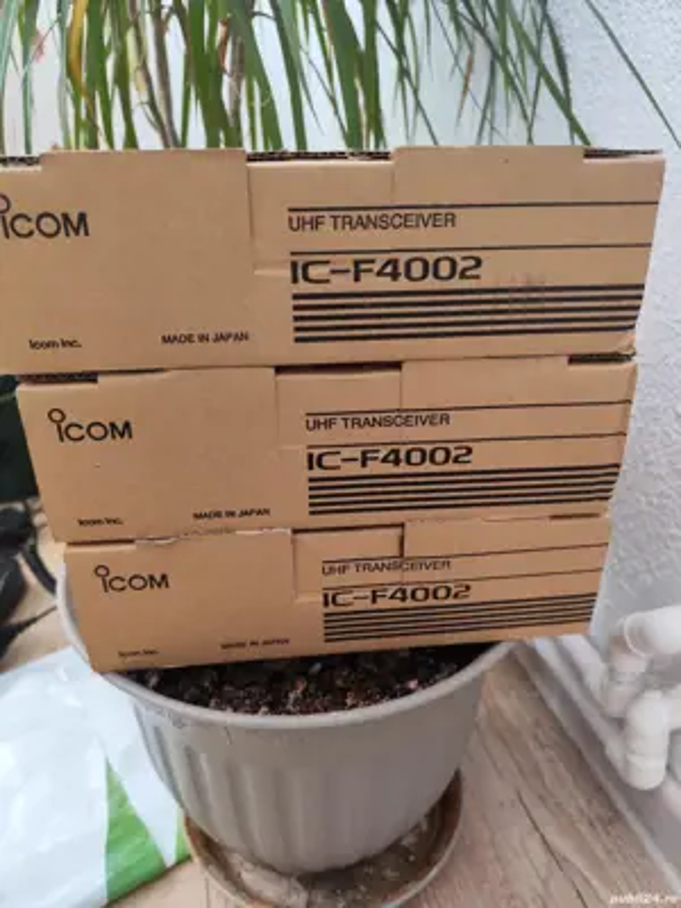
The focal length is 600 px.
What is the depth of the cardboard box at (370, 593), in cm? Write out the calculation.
Opposite edges: (74, 610), (603, 569)
Actual size ~ 32.0 cm
Apparent size = sqrt((603 - 74)**2 + (610 - 569)**2) = 531 px
Depth = focal length * actual size / apparent size = 600 * 32.0 / 531 = 36.2 cm
